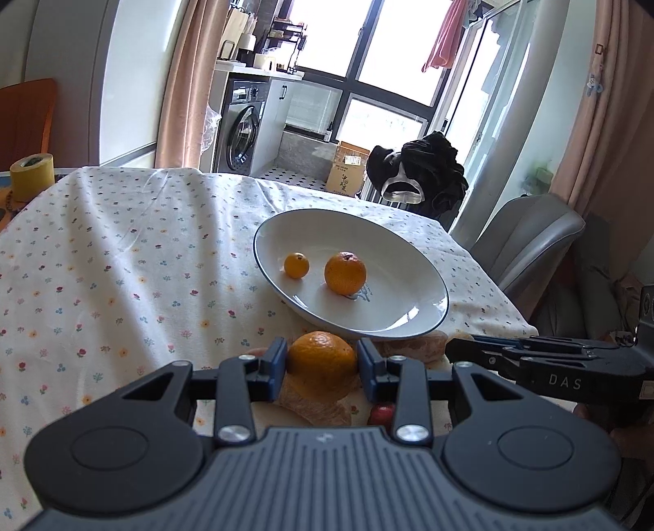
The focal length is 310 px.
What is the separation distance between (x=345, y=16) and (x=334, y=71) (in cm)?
58.5

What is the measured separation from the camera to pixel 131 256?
0.857 feet

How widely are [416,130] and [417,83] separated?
18.13 inches

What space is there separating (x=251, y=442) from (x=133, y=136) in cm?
112.7

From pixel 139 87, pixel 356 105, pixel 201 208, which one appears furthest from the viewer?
pixel 356 105

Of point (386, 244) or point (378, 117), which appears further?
point (378, 117)

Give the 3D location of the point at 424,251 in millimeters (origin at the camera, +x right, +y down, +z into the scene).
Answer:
(155, -32, 448)

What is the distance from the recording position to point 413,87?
7.414ft

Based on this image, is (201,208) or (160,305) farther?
(201,208)

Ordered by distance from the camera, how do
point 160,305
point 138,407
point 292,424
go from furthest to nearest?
point 160,305 → point 292,424 → point 138,407

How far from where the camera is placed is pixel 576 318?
98.7 cm

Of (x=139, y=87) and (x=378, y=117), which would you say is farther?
(x=378, y=117)

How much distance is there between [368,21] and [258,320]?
286.8 cm

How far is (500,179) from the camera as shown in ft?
3.686

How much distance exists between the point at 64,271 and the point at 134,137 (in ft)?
2.901

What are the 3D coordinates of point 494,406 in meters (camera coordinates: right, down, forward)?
(0.043, 0.034, 0.063)

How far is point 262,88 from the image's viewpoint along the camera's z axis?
171.2cm

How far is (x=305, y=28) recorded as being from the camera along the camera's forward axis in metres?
2.076

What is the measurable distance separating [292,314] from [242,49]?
6.977 feet

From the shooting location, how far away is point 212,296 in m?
0.252

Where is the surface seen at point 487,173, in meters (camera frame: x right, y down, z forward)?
(0.725, -0.436, 1.144)

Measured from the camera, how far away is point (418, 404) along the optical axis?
0.070 metres

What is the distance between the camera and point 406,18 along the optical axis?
187.3cm
